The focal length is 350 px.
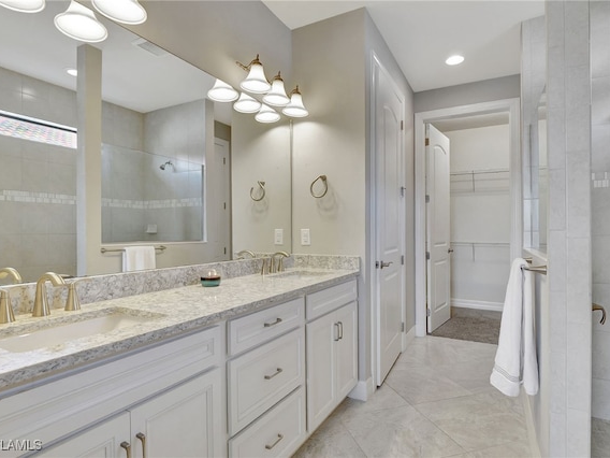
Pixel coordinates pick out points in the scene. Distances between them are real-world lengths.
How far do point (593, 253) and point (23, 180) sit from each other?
2.85m

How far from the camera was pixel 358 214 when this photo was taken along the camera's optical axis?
2367 millimetres

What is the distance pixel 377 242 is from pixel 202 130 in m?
1.36

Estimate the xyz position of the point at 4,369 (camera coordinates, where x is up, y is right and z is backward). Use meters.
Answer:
(-0.28, -0.61, -0.72)

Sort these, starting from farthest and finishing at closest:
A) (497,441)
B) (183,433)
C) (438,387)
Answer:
1. (438,387)
2. (497,441)
3. (183,433)

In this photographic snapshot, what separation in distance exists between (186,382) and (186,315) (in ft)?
0.67

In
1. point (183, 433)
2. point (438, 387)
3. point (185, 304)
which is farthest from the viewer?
point (438, 387)

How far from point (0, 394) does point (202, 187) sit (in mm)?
1361

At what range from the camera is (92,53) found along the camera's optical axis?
1.41 meters

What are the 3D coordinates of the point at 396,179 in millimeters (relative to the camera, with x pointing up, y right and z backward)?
(433, 799, -3028)

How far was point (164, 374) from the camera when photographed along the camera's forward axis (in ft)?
3.40

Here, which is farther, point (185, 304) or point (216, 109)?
point (216, 109)

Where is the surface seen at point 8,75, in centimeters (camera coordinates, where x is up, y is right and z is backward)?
(50, -96, -116)

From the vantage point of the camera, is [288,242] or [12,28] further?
[288,242]

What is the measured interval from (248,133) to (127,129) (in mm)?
911

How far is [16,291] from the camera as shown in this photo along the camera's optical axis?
46.2 inches

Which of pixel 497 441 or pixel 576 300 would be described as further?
pixel 497 441

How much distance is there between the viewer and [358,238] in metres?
2.37

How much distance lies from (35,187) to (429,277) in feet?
11.5

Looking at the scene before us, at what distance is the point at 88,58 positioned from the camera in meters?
1.39

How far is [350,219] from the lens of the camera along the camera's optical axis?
94.4 inches

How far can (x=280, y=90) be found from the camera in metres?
2.27

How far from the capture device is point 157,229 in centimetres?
169
